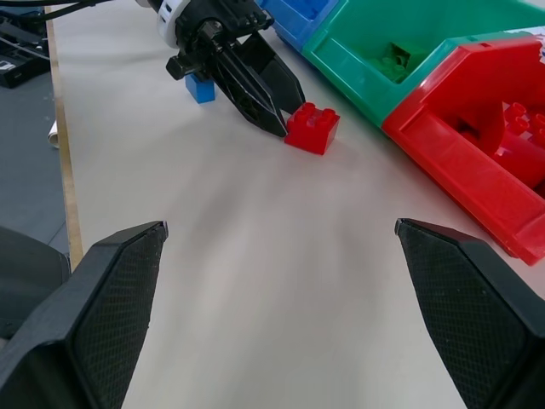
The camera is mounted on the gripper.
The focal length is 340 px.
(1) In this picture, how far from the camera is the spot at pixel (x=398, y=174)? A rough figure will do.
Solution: 9 inches
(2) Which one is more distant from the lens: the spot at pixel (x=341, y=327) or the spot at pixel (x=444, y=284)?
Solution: the spot at pixel (x=341, y=327)
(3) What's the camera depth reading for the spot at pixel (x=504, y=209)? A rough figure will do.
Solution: 7 inches
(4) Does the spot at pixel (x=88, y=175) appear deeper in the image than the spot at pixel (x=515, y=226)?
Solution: yep
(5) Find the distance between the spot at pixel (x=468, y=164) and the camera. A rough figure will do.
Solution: 8 inches
